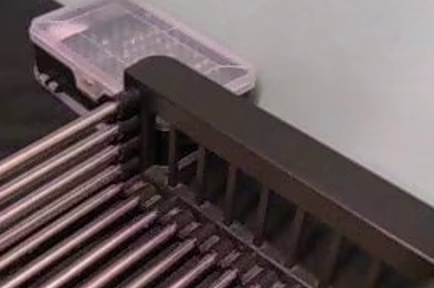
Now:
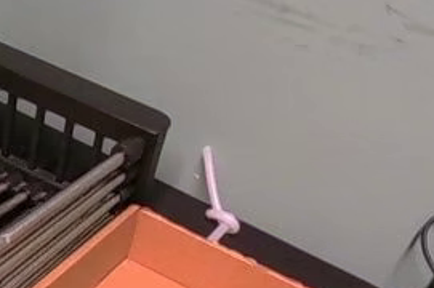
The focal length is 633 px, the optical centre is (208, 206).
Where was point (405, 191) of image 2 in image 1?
out of view
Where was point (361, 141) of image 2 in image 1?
out of view
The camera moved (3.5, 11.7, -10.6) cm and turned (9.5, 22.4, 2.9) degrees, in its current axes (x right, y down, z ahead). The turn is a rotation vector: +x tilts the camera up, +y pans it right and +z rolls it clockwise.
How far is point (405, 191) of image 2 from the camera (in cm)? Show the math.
In image 1: out of view, so can't triangulate
Depth ≈ 43.8 cm
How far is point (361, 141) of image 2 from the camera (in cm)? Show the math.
In image 1: out of view, so can't triangulate
Depth ≈ 43.8 cm
